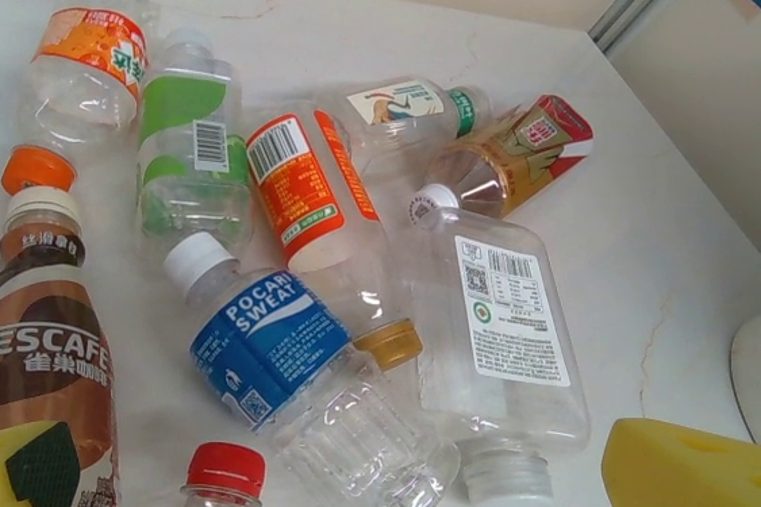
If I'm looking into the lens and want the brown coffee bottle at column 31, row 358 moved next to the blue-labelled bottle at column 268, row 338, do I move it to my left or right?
left
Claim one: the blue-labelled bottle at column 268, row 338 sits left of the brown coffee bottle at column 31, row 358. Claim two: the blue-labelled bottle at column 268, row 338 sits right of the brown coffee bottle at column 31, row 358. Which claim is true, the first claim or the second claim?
the second claim
